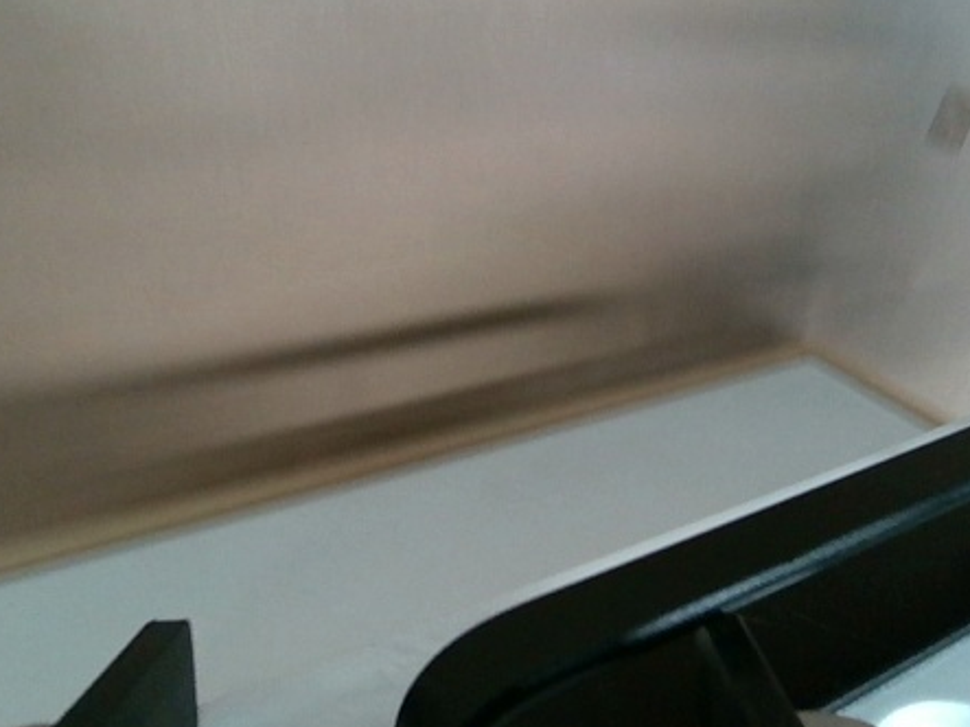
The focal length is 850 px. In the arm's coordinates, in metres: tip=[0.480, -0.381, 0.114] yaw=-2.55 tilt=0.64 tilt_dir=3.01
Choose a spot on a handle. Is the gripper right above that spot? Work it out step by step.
Handle: at (778, 533)
Spot straight below the gripper: (448, 634)
Gap right in the image ≈ 0.052 m
Gap up in the image ≈ 0.025 m
Image right, in the arm's axes = (cos(yaw), sin(yaw)) = (cos(-2.55), sin(-2.55)) = (-0.830, -0.558)
Image up, in the arm's axes = (-sin(yaw), cos(yaw)) = (0.558, -0.830)
Move = gap right × image right + gap up × image up = 0.052 × (-0.830, -0.558) + 0.025 × (0.558, -0.830) = (-0.029, -0.050) m
Goal = tip + move = (0.480, -0.381) + (-0.029, -0.050) = (0.451, -0.431) m
Distance to move = √((-0.029)² + (-0.050)²) = 0.058 m
Lined up (within 0.02 m)? 0.058 ≥ 0.02, so no
